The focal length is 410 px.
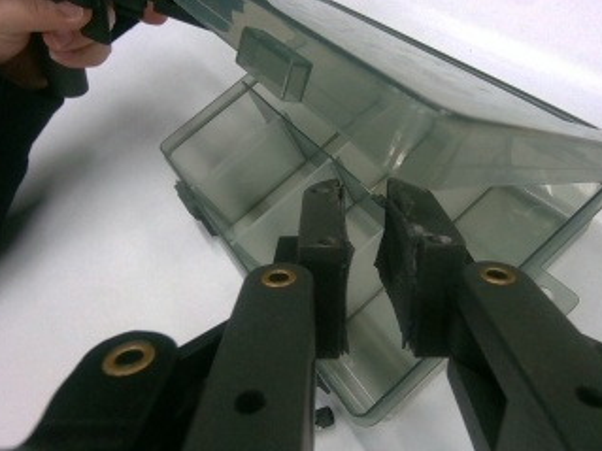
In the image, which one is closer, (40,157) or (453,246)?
(453,246)

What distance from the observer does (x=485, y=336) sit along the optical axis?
6.3 cm

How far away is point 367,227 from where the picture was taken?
0.215 m

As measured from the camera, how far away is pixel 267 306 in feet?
0.224

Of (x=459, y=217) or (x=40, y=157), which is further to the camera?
(x=40, y=157)

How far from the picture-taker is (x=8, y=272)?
31.8cm

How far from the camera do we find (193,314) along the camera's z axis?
23.5 centimetres

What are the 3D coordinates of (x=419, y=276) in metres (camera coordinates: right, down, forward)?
(0.023, 0.010, 0.079)

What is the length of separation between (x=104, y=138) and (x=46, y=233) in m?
0.090

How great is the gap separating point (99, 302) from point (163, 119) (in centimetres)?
15.4

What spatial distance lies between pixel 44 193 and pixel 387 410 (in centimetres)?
33.3

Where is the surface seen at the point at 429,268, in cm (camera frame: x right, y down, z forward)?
(2.5, 0.8, 7.8)

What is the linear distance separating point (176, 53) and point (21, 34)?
16.2cm

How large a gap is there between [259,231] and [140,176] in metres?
0.159

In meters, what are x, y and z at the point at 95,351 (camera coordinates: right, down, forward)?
(-0.030, 0.019, 0.063)

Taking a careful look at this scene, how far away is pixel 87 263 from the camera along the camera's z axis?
28.9 centimetres

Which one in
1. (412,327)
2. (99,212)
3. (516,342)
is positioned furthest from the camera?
(99,212)

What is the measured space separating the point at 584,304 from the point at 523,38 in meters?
0.169

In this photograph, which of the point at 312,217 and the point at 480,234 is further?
the point at 480,234

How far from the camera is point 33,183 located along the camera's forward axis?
36.7cm

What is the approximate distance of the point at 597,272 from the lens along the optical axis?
16.5cm

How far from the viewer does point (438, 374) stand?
0.170 metres

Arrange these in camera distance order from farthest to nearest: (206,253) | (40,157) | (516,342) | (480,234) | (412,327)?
1. (40,157)
2. (206,253)
3. (480,234)
4. (412,327)
5. (516,342)
